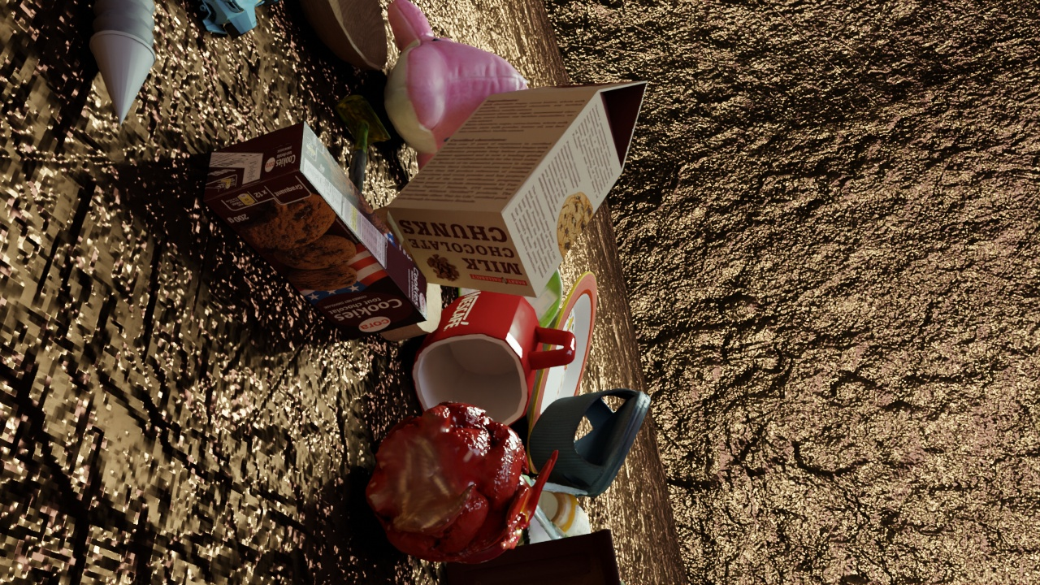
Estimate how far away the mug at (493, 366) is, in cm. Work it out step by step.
Endpoints: (416, 358), (574, 358)
Actual size ≈ 12.1 cm
Apparent size = 574 − 416 = 158 px
Focal length ≈ 750 px
Distance = focal length × actual size ÷ apparent size = 750 × 12.1 ÷ 158 = 57.4 cm
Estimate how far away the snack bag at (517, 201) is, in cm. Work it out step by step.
Endpoints: (625, 81), (448, 285)
Actual size ≈ 19.6 cm
Apparent size = √((625 − 448)² + (285 − 81)²) = 270 px
Distance = focal length × actual size ÷ apparent size = 750 × 19.6 ÷ 270 = 54.4 cm
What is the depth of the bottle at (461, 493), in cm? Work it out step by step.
Endpoints: (376, 453), (531, 517)
Actual size ≈ 9.9 cm
Apparent size = √((531 − 376)² + (517 − 453)²) = 168 px
Distance = focal length × actual size ÷ apparent size = 750 × 9.9 ÷ 168 = 44.2 cm
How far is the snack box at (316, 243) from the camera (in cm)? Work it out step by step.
Endpoints: (241, 142), (388, 330)
Actual size ≈ 12.9 cm
Apparent size = √((388 − 241)² + (330 − 142)²) = 239 px
Distance = focal length × actual size ÷ apparent size = 750 × 12.9 ÷ 239 = 40.5 cm
